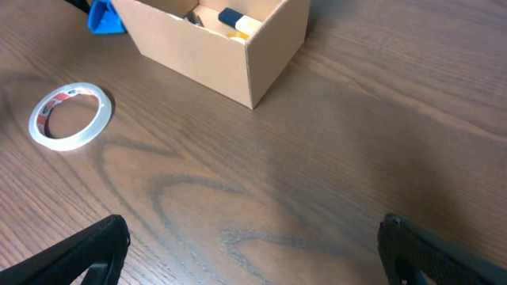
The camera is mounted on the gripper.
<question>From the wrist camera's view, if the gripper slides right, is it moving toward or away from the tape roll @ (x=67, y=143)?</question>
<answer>away from</answer>
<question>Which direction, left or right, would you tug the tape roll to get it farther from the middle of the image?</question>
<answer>left</answer>
